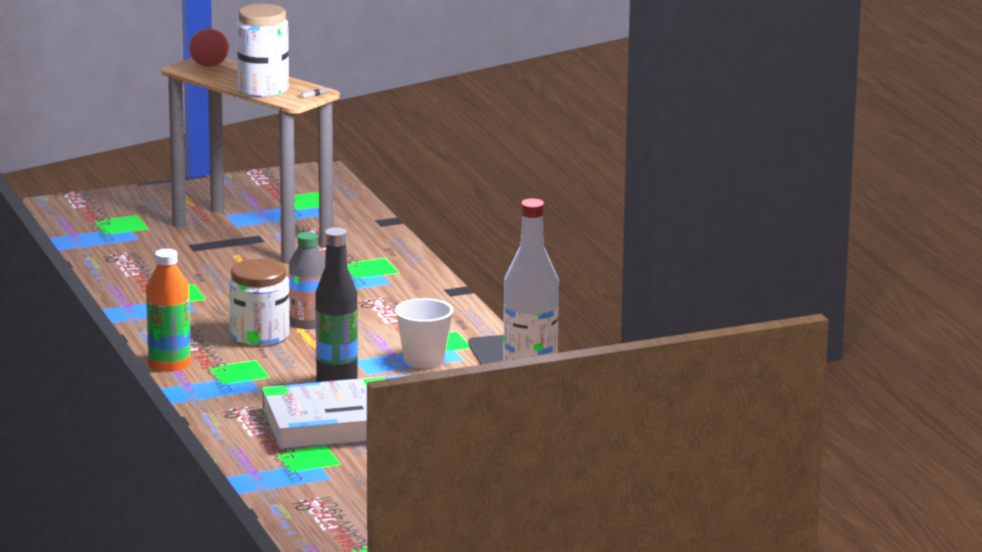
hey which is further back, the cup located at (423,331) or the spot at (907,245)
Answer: the spot at (907,245)
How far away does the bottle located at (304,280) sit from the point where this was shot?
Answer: ~5.01 metres
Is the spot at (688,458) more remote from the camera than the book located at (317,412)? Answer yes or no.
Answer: no
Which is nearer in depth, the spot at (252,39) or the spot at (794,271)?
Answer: the spot at (252,39)
